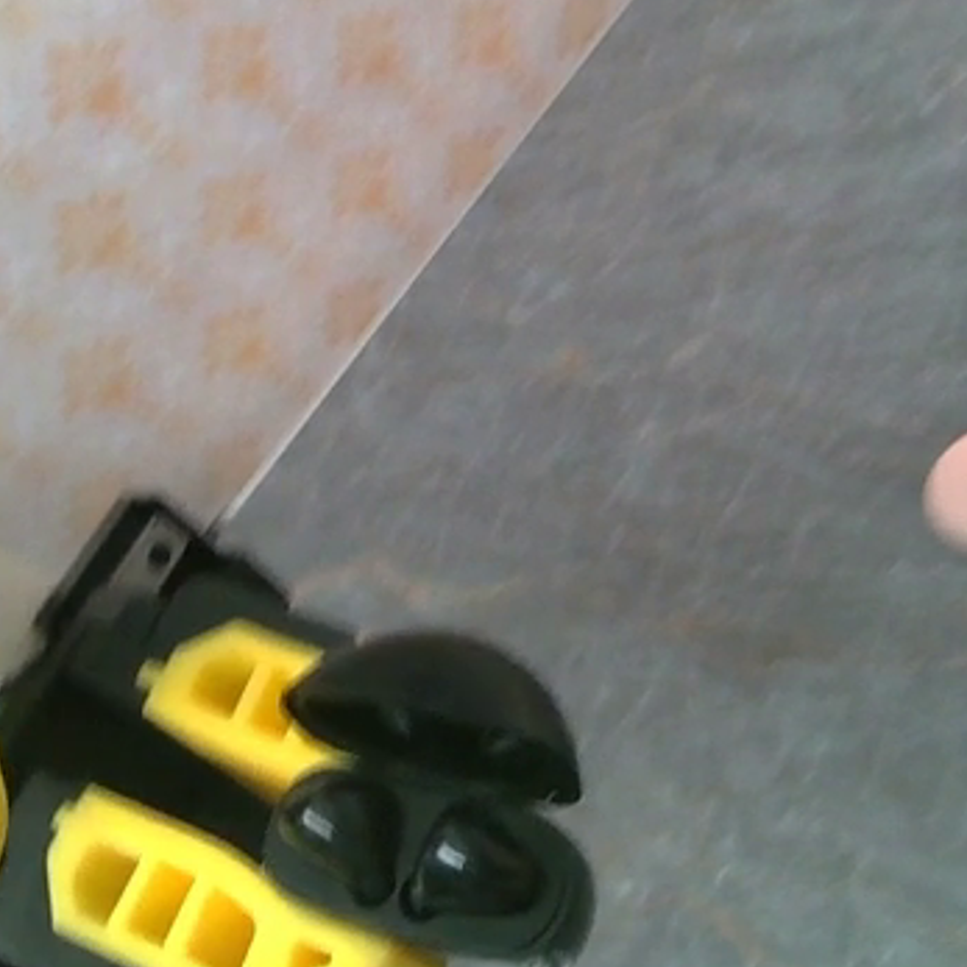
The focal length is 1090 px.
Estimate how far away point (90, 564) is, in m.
0.220
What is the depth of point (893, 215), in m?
0.509
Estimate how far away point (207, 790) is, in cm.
19.3
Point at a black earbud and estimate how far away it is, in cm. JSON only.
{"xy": [341, 823], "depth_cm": 15.2}
